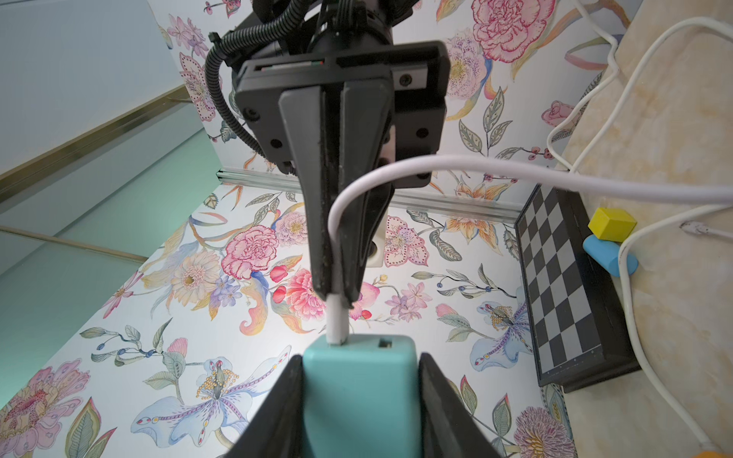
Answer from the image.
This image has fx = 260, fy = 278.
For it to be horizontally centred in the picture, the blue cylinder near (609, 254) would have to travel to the left.
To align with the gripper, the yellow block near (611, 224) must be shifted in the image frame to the left.
